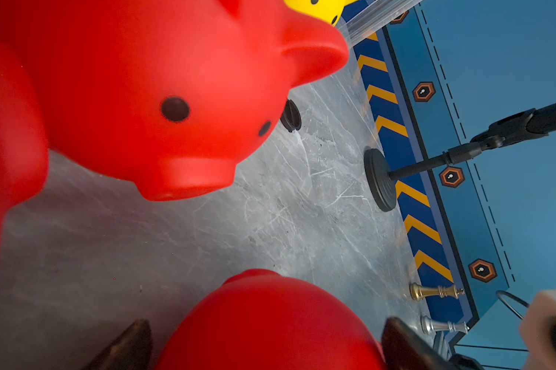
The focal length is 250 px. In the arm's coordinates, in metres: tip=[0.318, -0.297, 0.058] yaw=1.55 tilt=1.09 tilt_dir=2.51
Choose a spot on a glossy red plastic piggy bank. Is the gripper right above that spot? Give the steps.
Glossy red plastic piggy bank: at (272, 350)
Where the gripper would land: (268, 333)
Offset right in the image ≈ -0.016 m
Offset up in the image ≈ -0.001 m
Image right, in the arm's axes = (cos(yaw), sin(yaw)) = (cos(1.55), sin(1.55)) = (0.021, 1.000)
Image up, in the arm's axes = (-sin(yaw), cos(yaw)) = (-1.000, 0.021)
Move = offset right × image right + offset up × image up = -0.016 × (0.021, 1.000) + (-0.001) × (-1.000, 0.021) = (0.001, -0.016) m
New position = tip + move = (0.318, -0.297) + (0.001, -0.016) = (0.319, -0.313) m
Length of the move = √(0.001² + (-0.016)²) = 0.016 m
Lined up (within 0.02 m)? 0.016 < 0.02, so yes
